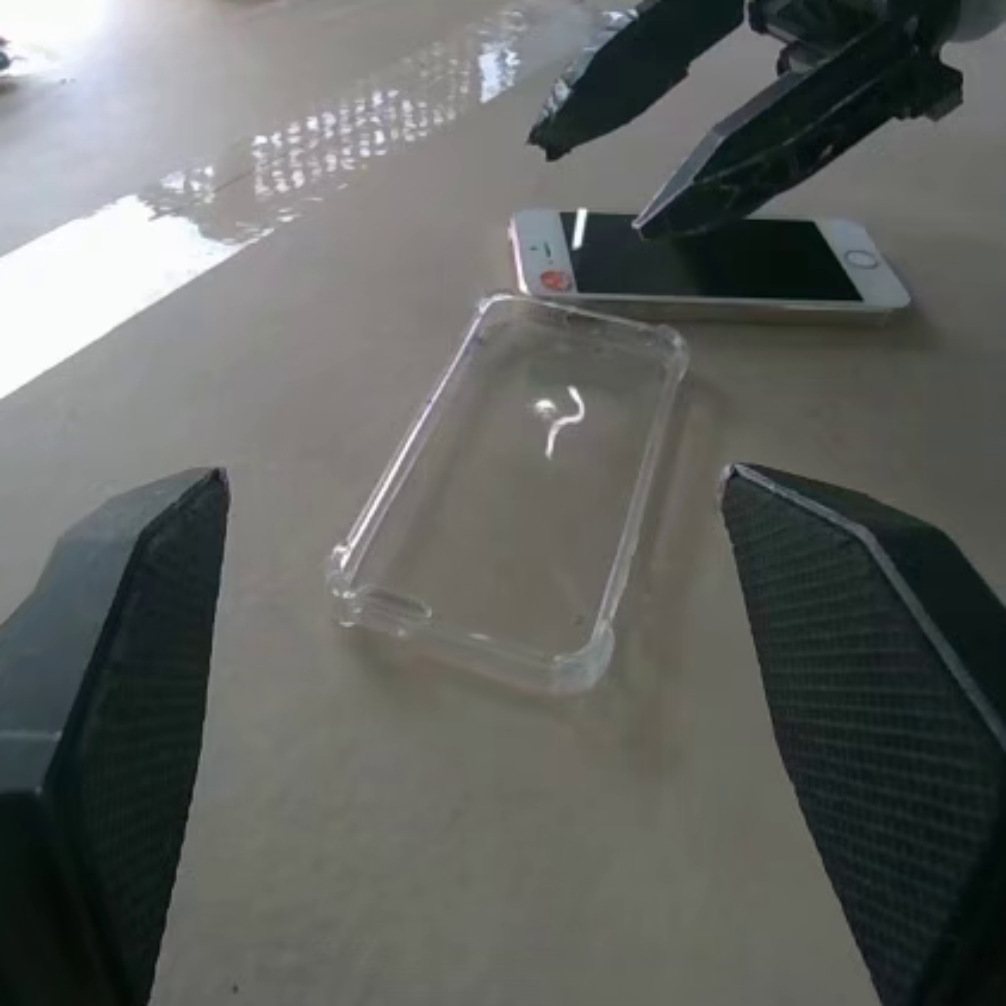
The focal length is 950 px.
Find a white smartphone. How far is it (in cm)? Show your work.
Position in the image: (711, 263)
Edge pixels: (514, 257), (895, 275)
Apparent size = √((895 - 514)² + (275 - 257)²) = 381 px
True size ≈ 11.6 cm
Distance = focal length · true size / apparent size = 950 · 11.6 / 381 = 28.9 cm
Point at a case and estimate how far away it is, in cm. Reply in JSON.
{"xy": [520, 489], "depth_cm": 22.5}
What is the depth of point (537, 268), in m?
0.293
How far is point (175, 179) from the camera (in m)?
0.338
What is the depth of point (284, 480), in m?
0.225
